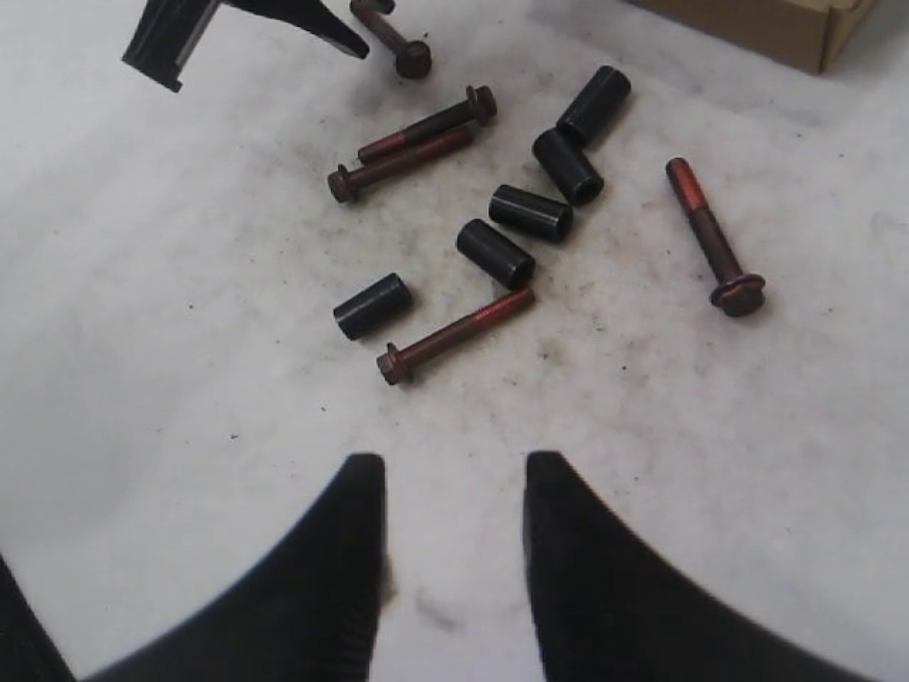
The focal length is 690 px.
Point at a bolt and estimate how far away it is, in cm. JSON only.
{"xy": [455, 330], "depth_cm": 30.2}
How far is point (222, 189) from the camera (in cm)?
38.9
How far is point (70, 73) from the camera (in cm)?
47.0
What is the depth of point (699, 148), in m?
0.310
